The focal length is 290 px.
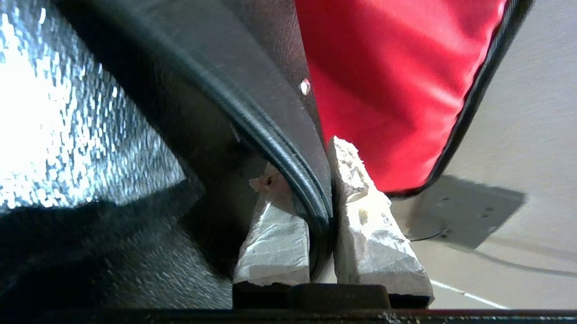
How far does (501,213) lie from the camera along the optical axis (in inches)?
12.69

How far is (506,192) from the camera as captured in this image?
29.2cm

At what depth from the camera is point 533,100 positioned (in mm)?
207

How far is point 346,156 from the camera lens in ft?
0.34

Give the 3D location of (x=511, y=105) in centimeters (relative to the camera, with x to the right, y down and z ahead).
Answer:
(16.7, -4.3, 21.6)

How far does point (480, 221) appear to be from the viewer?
349 millimetres

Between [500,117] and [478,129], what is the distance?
0.066 feet

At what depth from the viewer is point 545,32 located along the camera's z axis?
17.1 centimetres

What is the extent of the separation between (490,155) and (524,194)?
69 mm

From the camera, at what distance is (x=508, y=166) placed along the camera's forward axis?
0.26 meters

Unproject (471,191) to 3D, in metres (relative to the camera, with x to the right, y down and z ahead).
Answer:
(0.195, 0.031, 0.311)

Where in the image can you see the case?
[252,90]

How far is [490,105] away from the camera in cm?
22.4
